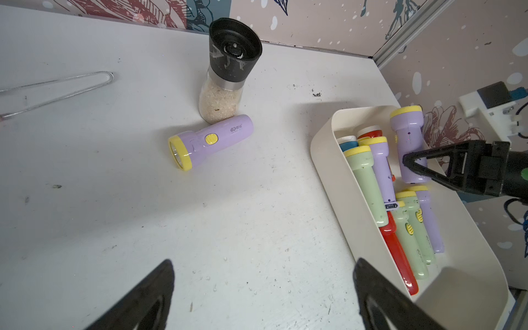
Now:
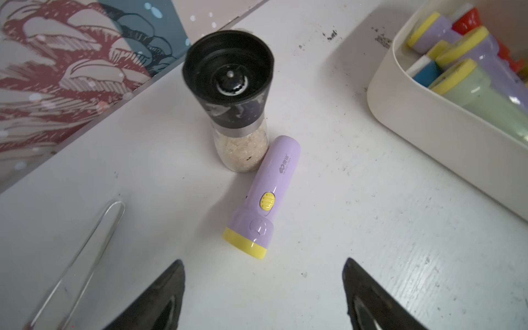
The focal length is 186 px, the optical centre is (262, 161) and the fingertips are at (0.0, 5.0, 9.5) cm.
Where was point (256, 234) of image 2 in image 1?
[193, 150]
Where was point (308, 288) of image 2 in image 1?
[201, 214]
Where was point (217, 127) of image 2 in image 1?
[209, 70]
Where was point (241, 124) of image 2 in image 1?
[224, 76]
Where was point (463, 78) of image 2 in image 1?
[359, 152]
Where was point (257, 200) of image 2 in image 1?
[205, 134]
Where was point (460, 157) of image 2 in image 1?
[340, 202]
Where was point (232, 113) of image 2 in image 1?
[223, 61]
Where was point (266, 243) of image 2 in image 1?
[195, 162]
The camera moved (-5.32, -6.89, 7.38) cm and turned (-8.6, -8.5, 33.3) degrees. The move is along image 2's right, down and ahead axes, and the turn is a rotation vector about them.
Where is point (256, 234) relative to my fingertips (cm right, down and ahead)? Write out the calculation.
Same point in image 1: (193, 150)
Lens distortion: small
With the camera's turn undone = (193, 150) rotated by (8.6, 8.5, -33.3) degrees = (219, 155)
Disparity in y = 155 − 234 = -79 px
Pixels from centre = 155 − 161 = -6 px
Depth = (focal length × move down − pixels from centre × move ahead) / disparity = (186 × (-6.89) − (-6) × 7.38) / (-79) = (-1281.54 − (-44.28)) / (-79) = -1237.26 / (-79) = 15.7 cm
Right of the camera ≈ -0.5 cm
Down from the camera ≈ 5.8 cm
Offset = (right, down, depth) − fingertips = (-0.5, 5.8, 15.7) − (0.0, 5.0, 9.5) = (-0.5, 0.8, 6.2) cm
Between the fingers? no
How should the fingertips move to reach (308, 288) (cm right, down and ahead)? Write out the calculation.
Same point in image 1: (201, 214)
Lens distortion: small
With the camera's turn undone = (201, 214) rotated by (8.6, 8.5, -33.3) degrees = (259, 201)
Disparity in y = 201 − 288 = -87 px
Pixels from centre = 201 − 161 = 40 px
Depth = (focal length × move down − pixels from centre × move ahead) / disparity = (186 × (-6.89) − 40 × 7.38) / (-87) = (-1281.54 − 295.2) / (-87) = -1576.74 / (-87) = 18.1 cm
Right of the camera ≈ 4.5 cm
Down from the camera ≈ 11.6 cm
Offset = (right, down, depth) − fingertips = (4.5, 11.6, 18.1) − (0.0, 5.0, 9.5) = (4.5, 6.6, 8.6) cm
Between the fingers? no
